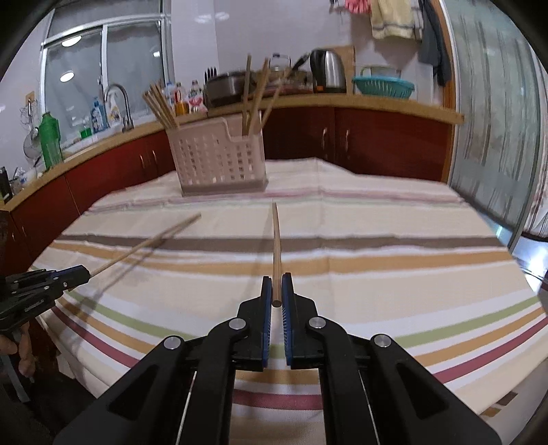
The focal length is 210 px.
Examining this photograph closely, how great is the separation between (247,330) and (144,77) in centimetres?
190.5

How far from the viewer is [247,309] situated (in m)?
0.09

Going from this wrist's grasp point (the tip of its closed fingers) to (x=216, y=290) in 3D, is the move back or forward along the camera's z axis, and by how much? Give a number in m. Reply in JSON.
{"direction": "forward", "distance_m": 0.072}

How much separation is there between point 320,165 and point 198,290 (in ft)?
1.52

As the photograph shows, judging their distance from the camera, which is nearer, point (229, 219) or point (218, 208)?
point (229, 219)

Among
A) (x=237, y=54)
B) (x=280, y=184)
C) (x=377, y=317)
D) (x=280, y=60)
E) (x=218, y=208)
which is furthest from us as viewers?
(x=237, y=54)

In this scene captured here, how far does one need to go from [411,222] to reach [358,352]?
10.72 inches

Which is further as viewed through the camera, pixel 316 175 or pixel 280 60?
pixel 280 60

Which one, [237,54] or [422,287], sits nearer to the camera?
[422,287]

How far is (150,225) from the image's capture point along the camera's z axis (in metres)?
0.33

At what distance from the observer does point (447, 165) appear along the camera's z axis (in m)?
0.46

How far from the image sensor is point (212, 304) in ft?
0.62

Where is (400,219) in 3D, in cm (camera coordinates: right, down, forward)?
(18.6, -1.6, 27.4)

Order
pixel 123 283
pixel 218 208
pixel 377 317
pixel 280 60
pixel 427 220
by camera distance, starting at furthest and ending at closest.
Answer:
pixel 280 60 > pixel 218 208 > pixel 427 220 > pixel 123 283 > pixel 377 317

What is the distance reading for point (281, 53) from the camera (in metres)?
1.04

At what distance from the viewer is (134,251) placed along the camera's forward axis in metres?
0.26

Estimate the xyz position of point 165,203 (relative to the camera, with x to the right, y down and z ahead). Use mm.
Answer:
(-234, -57, 400)

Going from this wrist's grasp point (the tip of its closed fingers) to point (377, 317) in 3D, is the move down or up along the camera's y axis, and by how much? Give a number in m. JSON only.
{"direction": "down", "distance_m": 0.039}

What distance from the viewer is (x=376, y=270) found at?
0.20m

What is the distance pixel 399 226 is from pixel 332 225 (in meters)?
0.10

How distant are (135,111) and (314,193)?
1.63 m

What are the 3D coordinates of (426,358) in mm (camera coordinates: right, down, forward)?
(122, 103, 112)

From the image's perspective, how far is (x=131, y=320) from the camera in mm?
168

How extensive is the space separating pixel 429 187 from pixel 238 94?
1.09 metres

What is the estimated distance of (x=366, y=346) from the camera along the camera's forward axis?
0.07 meters

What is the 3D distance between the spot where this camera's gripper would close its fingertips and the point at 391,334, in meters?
0.11

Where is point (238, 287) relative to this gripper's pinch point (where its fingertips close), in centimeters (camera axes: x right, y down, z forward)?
(-3.9, 2.0, 7.5)
